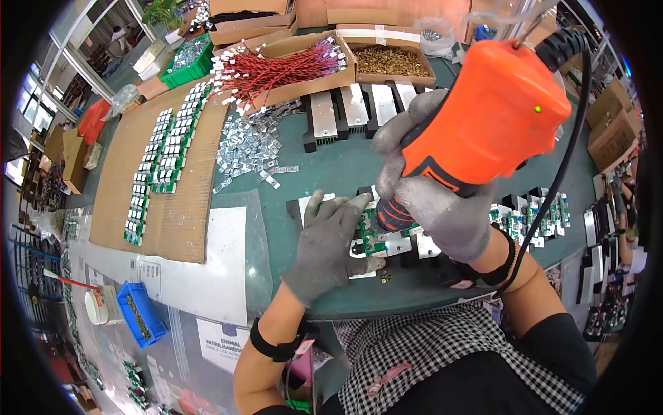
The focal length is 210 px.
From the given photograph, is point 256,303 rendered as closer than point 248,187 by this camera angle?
Yes

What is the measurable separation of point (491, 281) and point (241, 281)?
0.380m

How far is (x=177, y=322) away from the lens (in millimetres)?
310

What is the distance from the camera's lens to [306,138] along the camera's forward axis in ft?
1.223

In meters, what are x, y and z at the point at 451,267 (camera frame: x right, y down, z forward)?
(0.146, 0.081, 0.213)

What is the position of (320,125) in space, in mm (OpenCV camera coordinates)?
(-14, -136, 382)

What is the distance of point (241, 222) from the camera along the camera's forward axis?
0.370 metres

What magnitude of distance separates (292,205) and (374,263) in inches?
6.10

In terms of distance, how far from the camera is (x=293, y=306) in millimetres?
236

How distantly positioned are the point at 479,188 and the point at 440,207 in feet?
0.122

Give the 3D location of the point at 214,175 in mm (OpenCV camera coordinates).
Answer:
(-241, -49, 404)

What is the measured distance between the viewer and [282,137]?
16.35 inches

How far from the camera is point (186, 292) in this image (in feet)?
1.073

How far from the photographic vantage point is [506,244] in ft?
0.531

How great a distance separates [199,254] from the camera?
1.142 ft

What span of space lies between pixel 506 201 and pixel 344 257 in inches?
14.61

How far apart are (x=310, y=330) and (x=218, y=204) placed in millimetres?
292

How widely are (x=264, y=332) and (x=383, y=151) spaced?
0.254 metres

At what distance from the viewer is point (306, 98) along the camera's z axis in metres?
0.402
